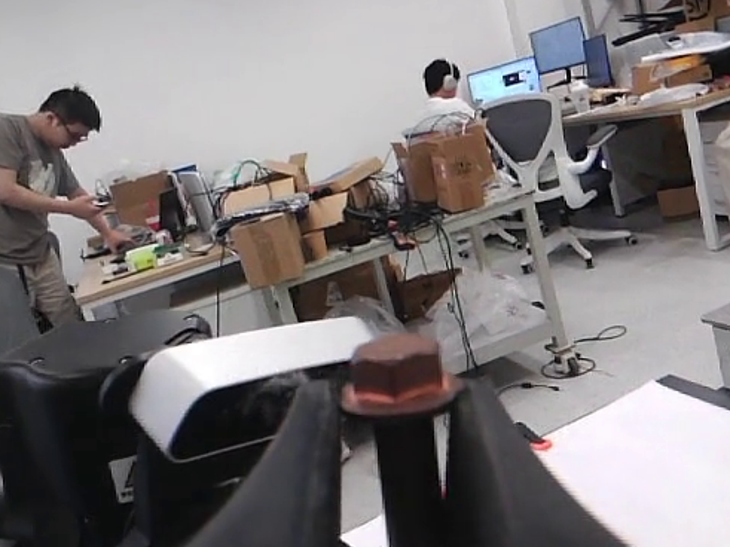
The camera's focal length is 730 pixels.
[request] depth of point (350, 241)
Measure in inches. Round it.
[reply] About 96 inches
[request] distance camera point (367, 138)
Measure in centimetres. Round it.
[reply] About 441 centimetres
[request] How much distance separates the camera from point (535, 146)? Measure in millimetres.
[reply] About 3476 millimetres
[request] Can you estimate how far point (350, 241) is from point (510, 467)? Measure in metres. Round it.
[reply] About 2.36 metres
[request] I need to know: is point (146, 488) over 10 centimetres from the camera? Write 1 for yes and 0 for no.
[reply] 1
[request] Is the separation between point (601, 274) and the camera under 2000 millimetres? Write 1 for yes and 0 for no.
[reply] 0
